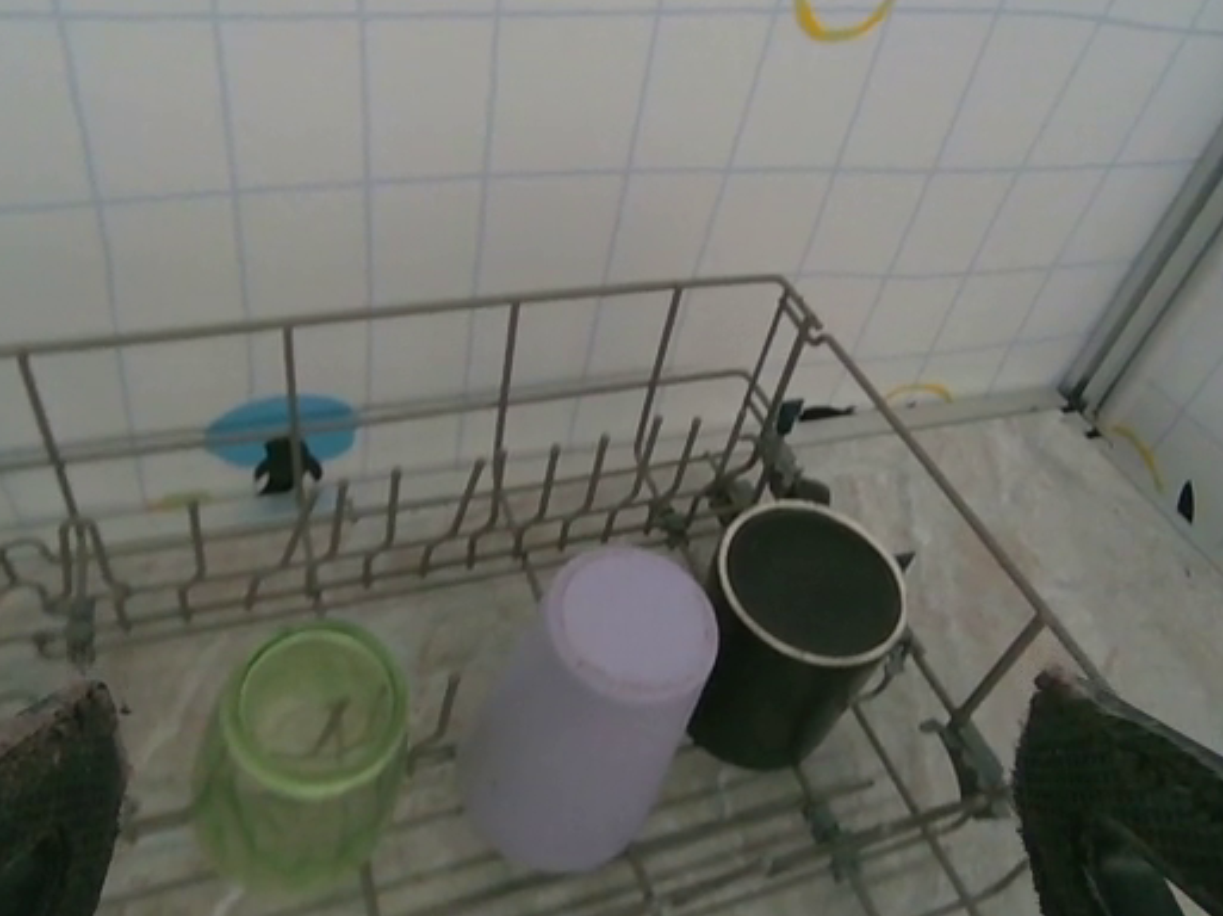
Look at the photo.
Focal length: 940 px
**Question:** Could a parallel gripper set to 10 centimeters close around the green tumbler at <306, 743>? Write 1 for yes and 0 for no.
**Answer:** 1

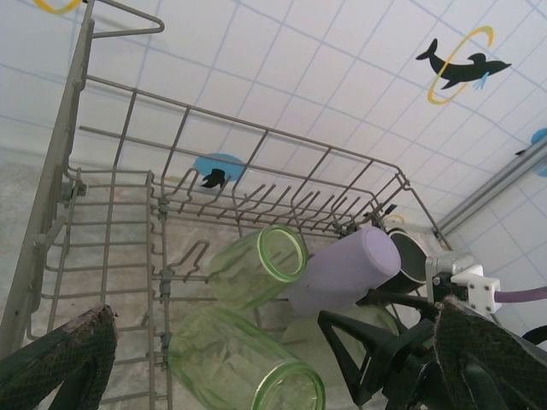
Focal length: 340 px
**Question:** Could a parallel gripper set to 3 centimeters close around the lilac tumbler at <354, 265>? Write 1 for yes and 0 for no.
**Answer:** 0

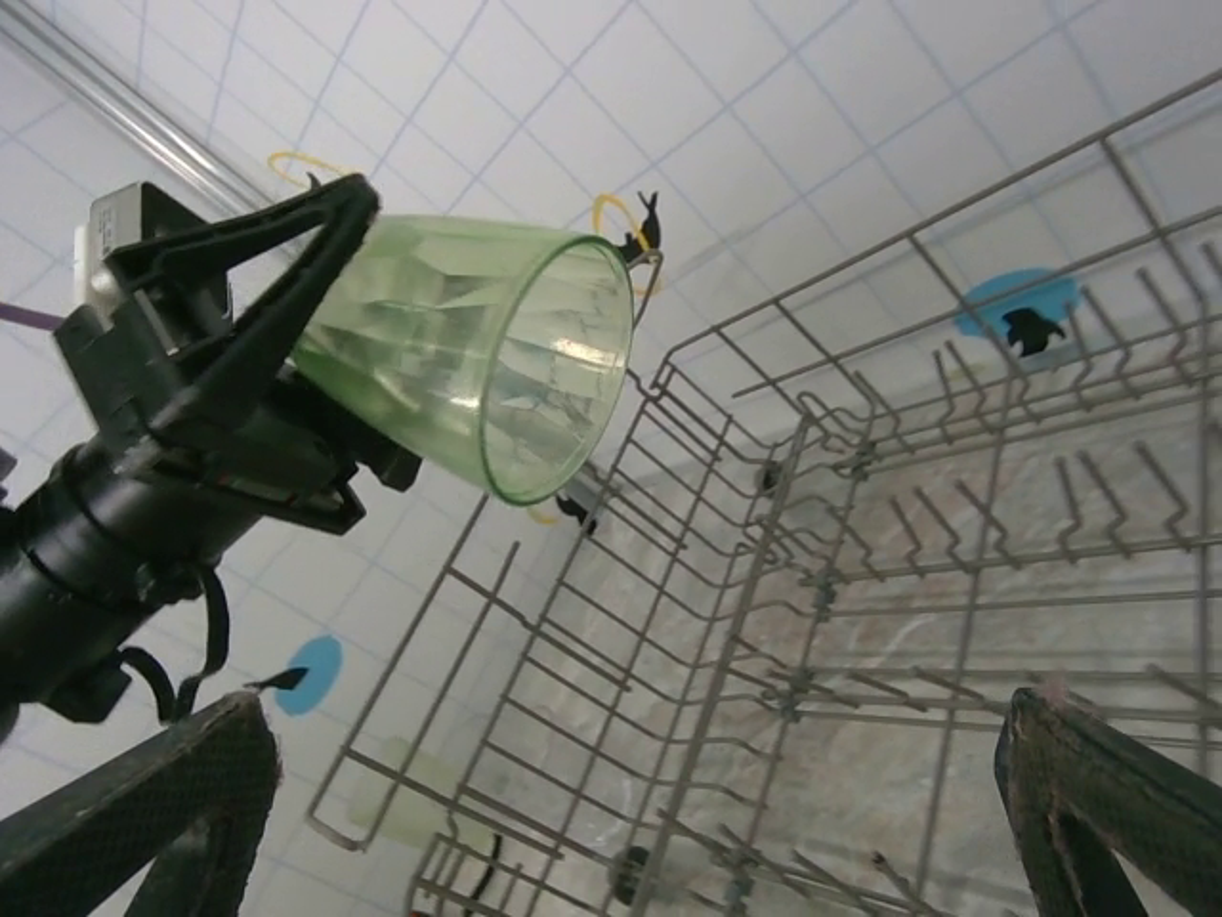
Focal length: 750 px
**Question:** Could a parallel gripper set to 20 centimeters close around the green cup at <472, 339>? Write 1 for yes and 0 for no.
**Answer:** 1

